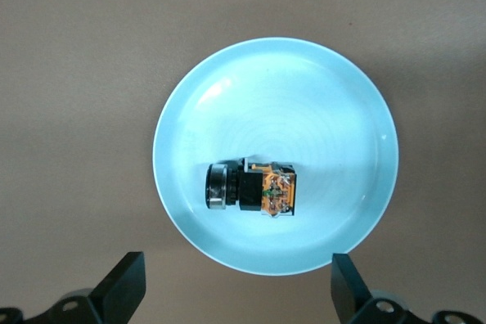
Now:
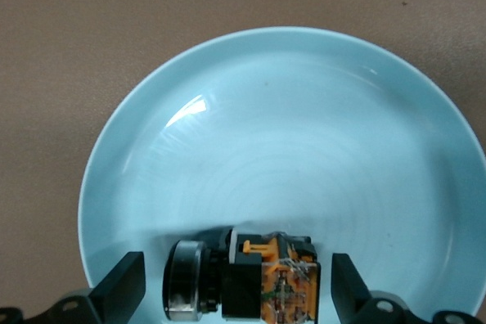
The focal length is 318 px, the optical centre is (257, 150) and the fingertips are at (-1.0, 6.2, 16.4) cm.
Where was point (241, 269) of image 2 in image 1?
[251, 175]
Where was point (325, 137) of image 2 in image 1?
[302, 103]
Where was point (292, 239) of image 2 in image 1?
[280, 166]
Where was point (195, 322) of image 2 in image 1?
[223, 210]
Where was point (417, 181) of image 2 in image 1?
[357, 131]
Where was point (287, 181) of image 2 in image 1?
[278, 129]
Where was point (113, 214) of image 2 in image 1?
[171, 150]
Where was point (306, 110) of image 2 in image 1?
[291, 87]
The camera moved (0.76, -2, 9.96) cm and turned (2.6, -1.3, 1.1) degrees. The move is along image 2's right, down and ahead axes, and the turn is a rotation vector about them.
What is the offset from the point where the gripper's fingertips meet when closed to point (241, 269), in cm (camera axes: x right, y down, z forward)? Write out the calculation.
In image 1: (251, 175)
Lens distortion: small
Corrected for the turn = (251, 175) rotated by (-2.6, 1.3, -1.1) degrees = (259, 190)
Disparity in y = 190 - 269 = -79 px
Pixels from centre = 190 - 150 = 40 px
Depth = (focal length * move down - pixels from centre * move ahead) / disparity = (318 * (-2) - 40 * 9.96) / (-79) = (-636 - 398.4) / (-79) = -1034.4 / (-79) = 13.1 cm
Right of the camera = (x - centre x) * depth / focal length = (241 - 257) * 13.1 / 318 = -0.7 cm
Down from the camera = (y - centre y) * depth / focal length = (269 - 150) * 13.1 / 318 = 4.9 cm
From the fingertips = (right, down, depth) - fingertips = (-0.7, 4.9, 13.1) - (-1.0, 6.2, 16.4) = (0.3, -1.3, -3.3) cm
Between the fingers? maybe
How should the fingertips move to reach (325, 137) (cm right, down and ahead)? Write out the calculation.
In image 1: (302, 103)
Lens distortion: small
Corrected for the turn = (302, 103) rotated by (-2.6, 1.3, -1.1) degrees = (308, 117)
Disparity in y = 117 - 137 = -20 px
Pixels from centre = 117 - 150 = -33 px
Depth = (focal length * move down - pixels from centre * move ahead) / disparity = (318 * (-2) - (-33) * 9.96) / (-20) = (-636 - (-328.68)) / (-20) = -307.32 / (-20) = 15.4 cm
Right of the camera = (x - centre x) * depth / focal length = (325 - 257) * 15.4 / 318 = 3.3 cm
Down from the camera = (y - centre y) * depth / focal length = (137 - 150) * 15.4 / 318 = -0.6 cm
From the fingertips = (right, down, depth) - fingertips = (3.3, -0.6, 15.4) - (-1.0, 6.2, 16.4) = (4.3, -6.8, -1.0) cm
Between the fingers? no
